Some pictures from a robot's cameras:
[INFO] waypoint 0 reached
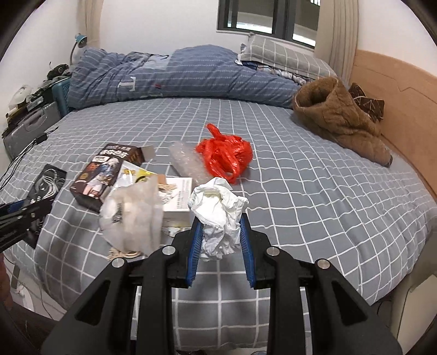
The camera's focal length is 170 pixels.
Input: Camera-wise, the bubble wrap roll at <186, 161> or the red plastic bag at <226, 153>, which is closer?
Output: The red plastic bag is closest.
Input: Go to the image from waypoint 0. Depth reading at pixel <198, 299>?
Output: It's 154mm away.
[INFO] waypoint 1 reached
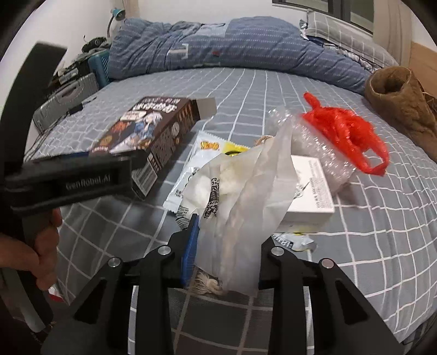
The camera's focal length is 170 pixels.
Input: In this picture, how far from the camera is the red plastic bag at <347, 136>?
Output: Its depth is about 134mm.
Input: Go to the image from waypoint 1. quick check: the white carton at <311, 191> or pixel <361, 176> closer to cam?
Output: That would be the white carton at <311, 191>.
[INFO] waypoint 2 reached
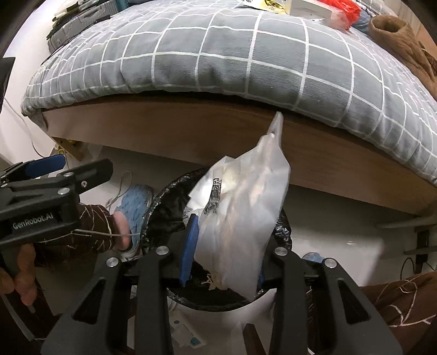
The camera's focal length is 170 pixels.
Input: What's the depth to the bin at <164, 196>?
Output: The depth is 319mm.
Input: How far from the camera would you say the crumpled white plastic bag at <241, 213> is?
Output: Estimated at 89mm.
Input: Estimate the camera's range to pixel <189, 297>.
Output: Maybe 248mm.
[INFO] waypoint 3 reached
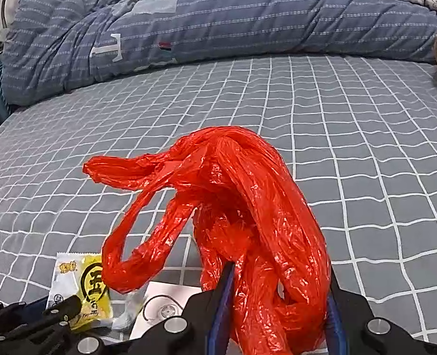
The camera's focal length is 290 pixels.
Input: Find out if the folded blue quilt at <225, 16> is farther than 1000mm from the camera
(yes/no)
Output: no
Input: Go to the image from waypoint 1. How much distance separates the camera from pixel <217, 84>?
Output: It's about 495mm away.
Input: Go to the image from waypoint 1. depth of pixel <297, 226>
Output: Approximately 134mm.
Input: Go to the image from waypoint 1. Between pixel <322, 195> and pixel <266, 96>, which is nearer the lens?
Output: That's pixel <322, 195>.
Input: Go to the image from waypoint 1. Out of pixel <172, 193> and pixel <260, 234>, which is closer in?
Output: Pixel <260, 234> is nearer.
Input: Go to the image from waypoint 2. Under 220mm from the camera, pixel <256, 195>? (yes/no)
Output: yes
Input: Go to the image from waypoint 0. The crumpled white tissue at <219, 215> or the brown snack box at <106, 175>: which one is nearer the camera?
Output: The crumpled white tissue, it seems.
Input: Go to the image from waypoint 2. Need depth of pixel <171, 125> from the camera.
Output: It's roughly 244mm from the lens.
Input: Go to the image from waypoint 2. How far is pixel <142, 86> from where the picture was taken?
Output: 152mm.
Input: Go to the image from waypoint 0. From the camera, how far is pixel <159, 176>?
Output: 261mm from the camera.
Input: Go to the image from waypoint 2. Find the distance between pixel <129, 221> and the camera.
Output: Roughly 478mm from the viewpoint.
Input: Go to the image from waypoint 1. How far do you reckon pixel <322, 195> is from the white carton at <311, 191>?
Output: Looks like 11mm.
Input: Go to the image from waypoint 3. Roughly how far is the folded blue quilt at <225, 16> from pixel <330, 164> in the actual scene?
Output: roughly 549mm
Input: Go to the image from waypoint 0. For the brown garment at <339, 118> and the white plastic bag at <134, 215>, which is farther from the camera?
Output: The brown garment lies farther out.
